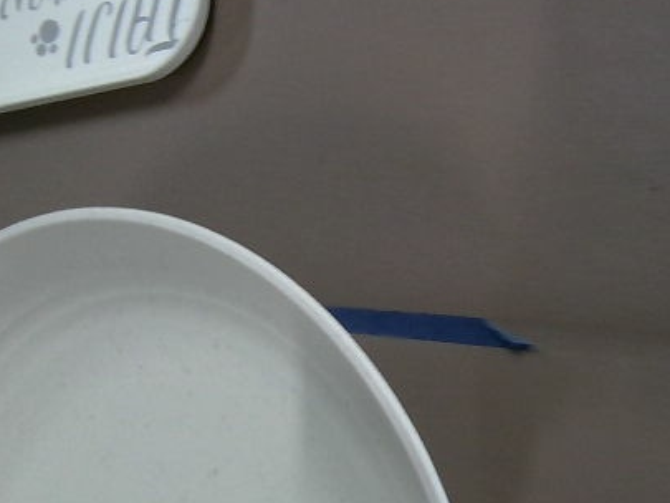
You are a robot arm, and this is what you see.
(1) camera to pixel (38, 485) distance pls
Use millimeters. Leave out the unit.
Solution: 222
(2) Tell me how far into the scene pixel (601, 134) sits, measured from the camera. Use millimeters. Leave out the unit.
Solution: 255
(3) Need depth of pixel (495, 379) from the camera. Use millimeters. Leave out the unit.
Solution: 264
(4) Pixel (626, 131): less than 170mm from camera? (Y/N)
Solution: N
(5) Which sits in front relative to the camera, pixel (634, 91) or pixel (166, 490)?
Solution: pixel (166, 490)
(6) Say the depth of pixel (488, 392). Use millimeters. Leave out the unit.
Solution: 265
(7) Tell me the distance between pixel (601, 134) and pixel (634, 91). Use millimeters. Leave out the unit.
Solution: 18
